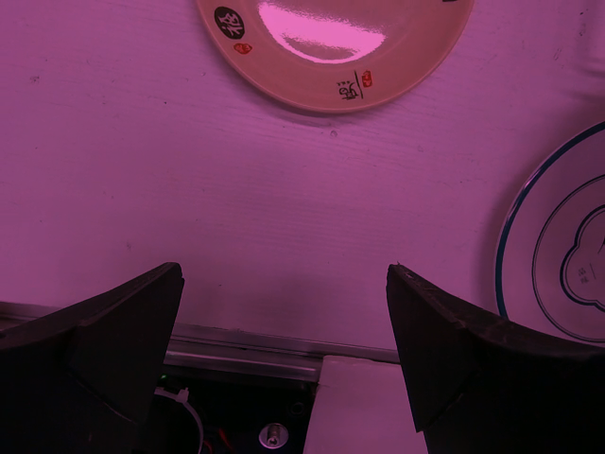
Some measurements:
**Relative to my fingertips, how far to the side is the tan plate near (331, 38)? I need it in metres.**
Right by 0.024 meters.

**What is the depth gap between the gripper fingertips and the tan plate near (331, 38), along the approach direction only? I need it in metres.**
Roughly 0.132 meters.

